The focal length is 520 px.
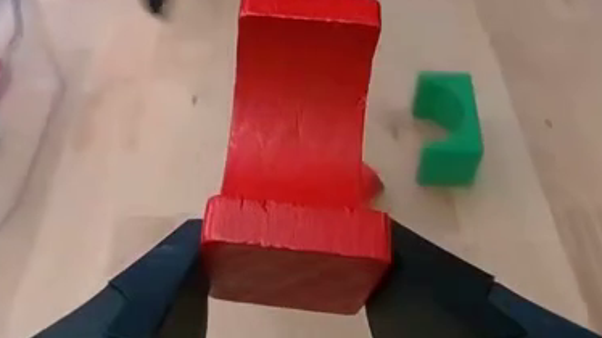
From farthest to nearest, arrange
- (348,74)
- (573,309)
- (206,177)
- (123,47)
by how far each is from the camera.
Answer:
(123,47) → (206,177) → (573,309) → (348,74)

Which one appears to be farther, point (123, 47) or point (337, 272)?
point (123, 47)

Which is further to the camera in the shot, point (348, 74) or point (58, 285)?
point (58, 285)

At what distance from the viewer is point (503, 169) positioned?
1.013ft

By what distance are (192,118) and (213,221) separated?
0.263 m

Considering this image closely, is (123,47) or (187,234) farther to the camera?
(123,47)

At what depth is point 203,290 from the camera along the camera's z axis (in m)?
0.092

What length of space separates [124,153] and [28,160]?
6.4cm

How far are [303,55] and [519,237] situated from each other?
0.699ft

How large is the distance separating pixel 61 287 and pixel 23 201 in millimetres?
69

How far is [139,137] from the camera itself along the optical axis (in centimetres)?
32.8

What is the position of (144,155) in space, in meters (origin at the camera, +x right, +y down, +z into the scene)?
(-0.099, -0.009, 0.320)

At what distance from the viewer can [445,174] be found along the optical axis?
0.294 metres

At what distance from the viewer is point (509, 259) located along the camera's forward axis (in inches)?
10.86

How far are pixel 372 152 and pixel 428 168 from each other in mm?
39

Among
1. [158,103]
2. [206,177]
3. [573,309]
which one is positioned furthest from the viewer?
[158,103]

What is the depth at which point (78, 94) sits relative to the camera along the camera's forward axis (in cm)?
35.5

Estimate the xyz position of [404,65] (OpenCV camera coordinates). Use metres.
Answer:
(0.068, -0.070, 0.362)

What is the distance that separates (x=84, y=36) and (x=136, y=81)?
0.077 m

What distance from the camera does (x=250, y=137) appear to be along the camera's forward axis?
0.109 m

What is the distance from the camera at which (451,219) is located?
0.289 m

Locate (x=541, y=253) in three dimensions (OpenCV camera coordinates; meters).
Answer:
(0.118, 0.042, 0.278)

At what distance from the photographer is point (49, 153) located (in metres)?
0.322
